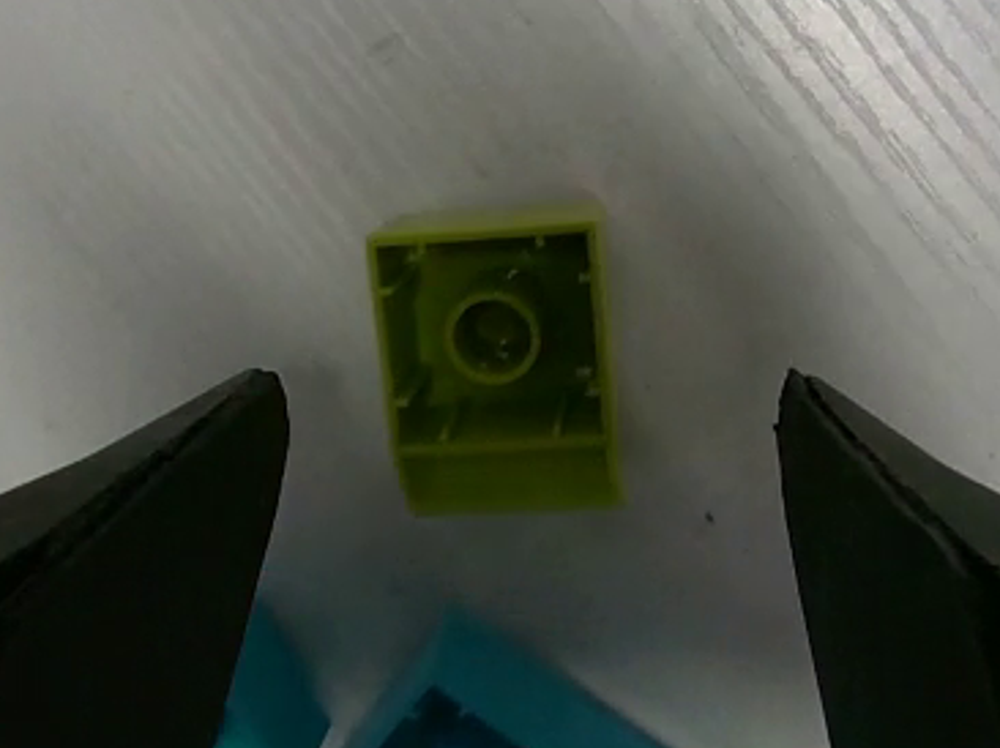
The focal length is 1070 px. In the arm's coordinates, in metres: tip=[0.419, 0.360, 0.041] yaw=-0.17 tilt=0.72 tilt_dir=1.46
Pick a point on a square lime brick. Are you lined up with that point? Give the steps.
Square lime brick: pixel (484, 298)
Where the gripper would land if lowered vertically: (530, 395)
Gap right in the picture ≈ -0.006 m
Gap up in the picture ≈ 0.015 m
Picture right, in the arm's axes = (cos(yaw), sin(yaw)) = (cos(-0.17), sin(-0.17)) = (0.986, -0.169)
Picture up, in the arm's axes = (-sin(yaw), cos(yaw)) = (0.169, 0.986)
Move = gap right * picture right + gap up * picture up = -0.006 * (0.986, -0.169) + 0.015 * (0.169, 0.986) = (-0.003, 0.016) m
Target = tip + move = (0.419, 0.360) + (-0.003, 0.016) = (0.416, 0.376) m
Distance to move = sqrt((-0.003)^2 + 0.016^2) = 0.016 m
Lined up (within 0.02 m)? 0.016 < 0.02, so yes
